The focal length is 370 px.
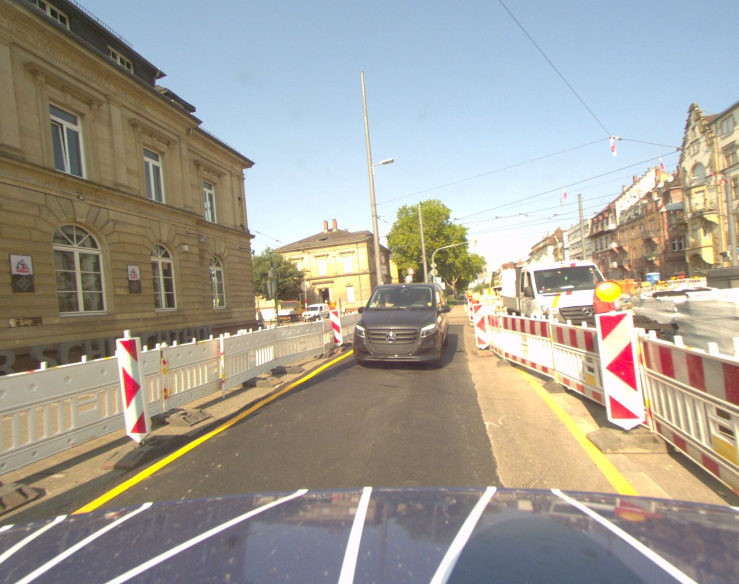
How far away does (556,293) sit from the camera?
10.1 metres

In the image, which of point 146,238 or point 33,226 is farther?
point 146,238

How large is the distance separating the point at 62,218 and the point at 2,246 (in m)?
1.87

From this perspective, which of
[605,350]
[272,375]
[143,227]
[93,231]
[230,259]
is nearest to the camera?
[605,350]

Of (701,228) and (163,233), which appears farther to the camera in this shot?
(701,228)

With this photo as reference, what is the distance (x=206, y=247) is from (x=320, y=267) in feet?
105

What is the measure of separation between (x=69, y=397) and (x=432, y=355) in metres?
6.03

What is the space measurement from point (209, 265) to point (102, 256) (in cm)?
571

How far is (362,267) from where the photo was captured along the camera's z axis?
48.2 m

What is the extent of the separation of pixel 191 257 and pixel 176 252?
88 cm

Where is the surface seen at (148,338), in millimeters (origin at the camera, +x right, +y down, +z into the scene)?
(-7757, 1637, 12743)

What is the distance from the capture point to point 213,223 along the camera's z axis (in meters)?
19.0

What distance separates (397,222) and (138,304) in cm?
5292

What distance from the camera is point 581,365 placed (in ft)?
14.8

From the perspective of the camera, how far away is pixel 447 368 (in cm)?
825

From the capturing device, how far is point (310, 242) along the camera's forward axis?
5104cm

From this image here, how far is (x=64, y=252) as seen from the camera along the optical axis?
11123 mm

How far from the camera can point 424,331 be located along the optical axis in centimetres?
791

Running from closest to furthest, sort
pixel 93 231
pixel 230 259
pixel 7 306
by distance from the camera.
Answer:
pixel 7 306 → pixel 93 231 → pixel 230 259

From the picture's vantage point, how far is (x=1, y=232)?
9402 millimetres

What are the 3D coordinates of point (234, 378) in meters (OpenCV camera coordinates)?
(-2.53, 1.63, 6.78)

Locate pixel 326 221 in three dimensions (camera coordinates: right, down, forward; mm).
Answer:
(-6497, -10303, 54602)

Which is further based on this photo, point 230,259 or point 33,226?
point 230,259
